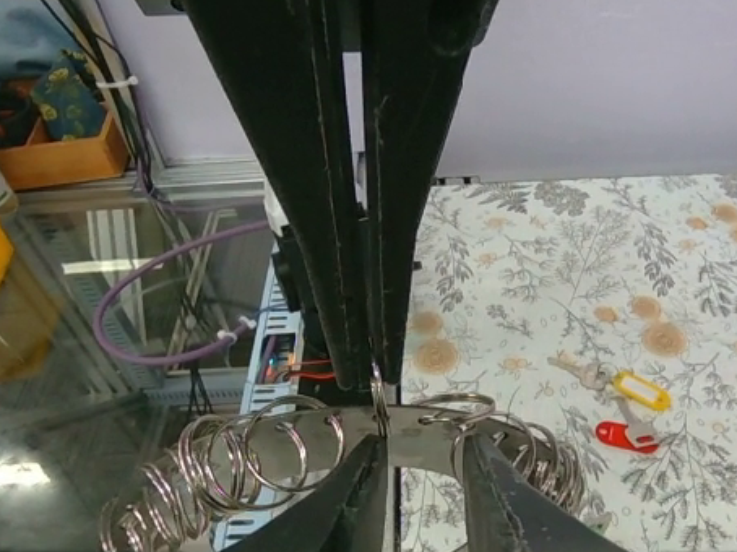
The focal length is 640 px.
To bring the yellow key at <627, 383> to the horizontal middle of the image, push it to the left.
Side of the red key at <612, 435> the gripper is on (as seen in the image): left
